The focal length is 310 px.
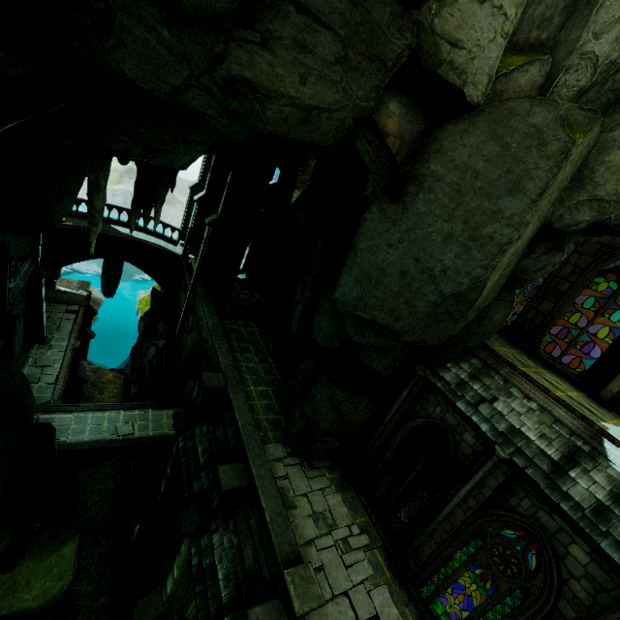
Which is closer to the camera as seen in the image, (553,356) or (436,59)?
(436,59)

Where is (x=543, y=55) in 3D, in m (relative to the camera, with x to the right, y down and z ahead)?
(5.03, -5.47, 6.66)

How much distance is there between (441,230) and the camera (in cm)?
754

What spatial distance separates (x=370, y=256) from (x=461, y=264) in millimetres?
2374

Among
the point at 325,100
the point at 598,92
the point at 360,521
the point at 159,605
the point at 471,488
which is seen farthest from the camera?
the point at 159,605

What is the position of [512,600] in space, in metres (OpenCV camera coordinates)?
(6.96, 9.95, 10.63)

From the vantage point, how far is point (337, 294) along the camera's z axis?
980 cm

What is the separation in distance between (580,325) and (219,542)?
2723 cm

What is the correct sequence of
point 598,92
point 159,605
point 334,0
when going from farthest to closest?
point 159,605 → point 598,92 → point 334,0

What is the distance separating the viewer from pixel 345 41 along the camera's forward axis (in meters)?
5.33

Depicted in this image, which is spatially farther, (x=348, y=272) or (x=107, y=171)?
(x=348, y=272)

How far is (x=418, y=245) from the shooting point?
7.98 m

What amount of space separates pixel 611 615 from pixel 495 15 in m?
11.8

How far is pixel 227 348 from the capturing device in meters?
16.0

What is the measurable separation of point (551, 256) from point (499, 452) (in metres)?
5.74

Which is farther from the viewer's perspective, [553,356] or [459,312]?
[553,356]

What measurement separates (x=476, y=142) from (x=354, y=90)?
119 inches

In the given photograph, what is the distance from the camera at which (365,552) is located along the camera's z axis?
34.2ft

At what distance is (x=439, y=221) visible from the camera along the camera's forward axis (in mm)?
7504

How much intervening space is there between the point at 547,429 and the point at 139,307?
124 feet

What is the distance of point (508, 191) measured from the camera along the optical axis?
6742mm

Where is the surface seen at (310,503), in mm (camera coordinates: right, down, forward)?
(17, 6955, 11156)

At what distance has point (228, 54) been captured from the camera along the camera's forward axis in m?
4.88
